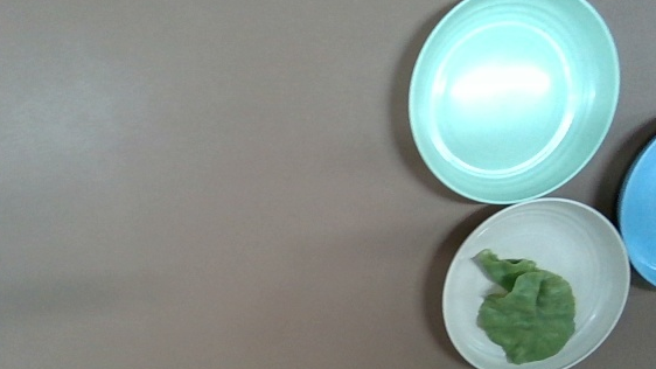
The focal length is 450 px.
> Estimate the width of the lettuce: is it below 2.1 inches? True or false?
False
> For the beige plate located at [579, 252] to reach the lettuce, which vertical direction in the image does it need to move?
Down
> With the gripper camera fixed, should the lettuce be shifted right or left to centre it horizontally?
Left
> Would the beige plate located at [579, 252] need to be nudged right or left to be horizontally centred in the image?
Left
